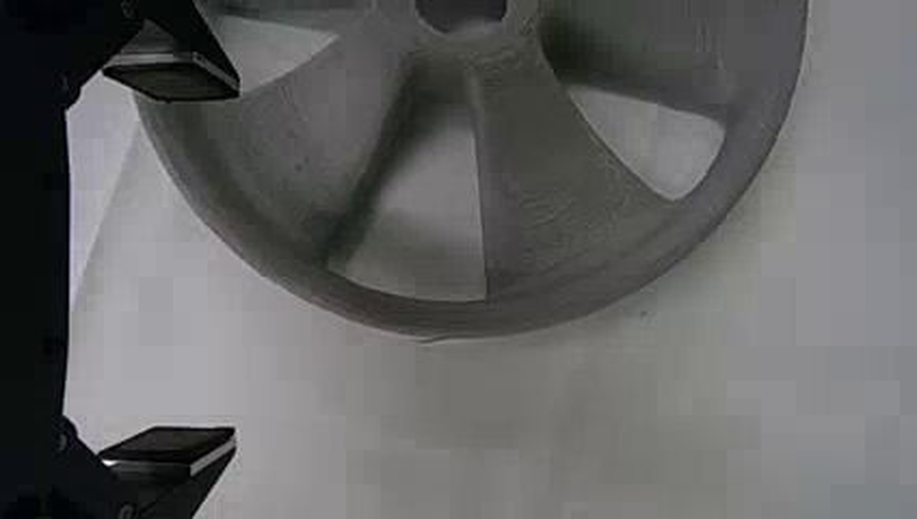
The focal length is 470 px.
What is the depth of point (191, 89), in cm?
14.1
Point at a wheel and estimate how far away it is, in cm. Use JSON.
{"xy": [271, 154], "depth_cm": 21.2}
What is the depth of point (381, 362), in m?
0.233
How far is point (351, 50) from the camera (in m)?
0.210
